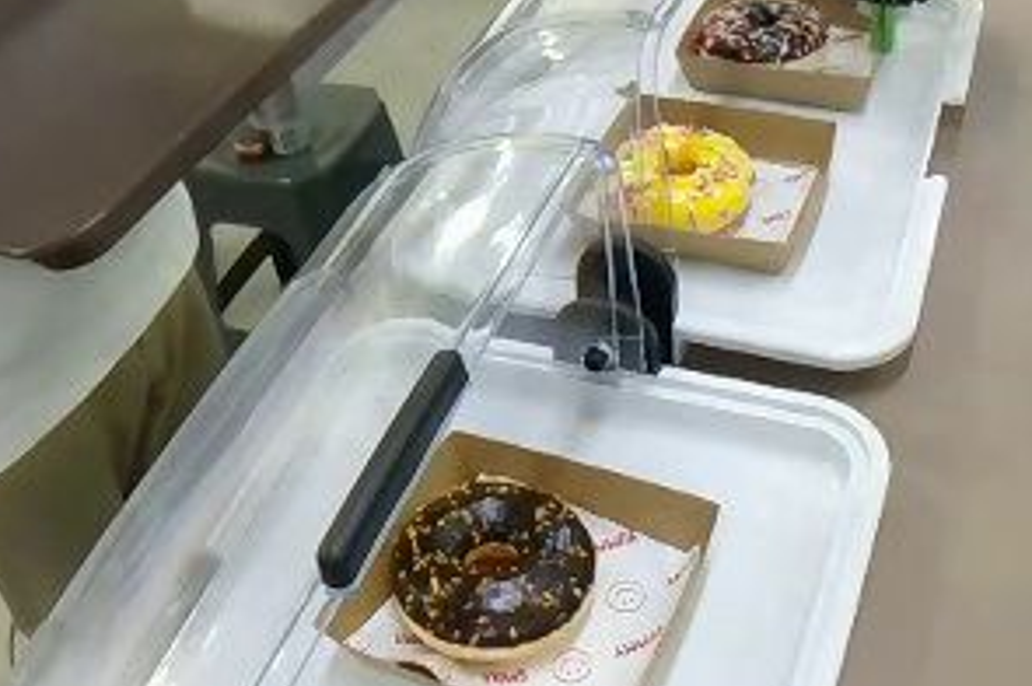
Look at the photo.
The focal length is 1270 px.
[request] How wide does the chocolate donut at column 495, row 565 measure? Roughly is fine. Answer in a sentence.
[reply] The chocolate donut at column 495, row 565 is roughly 4 inches across.
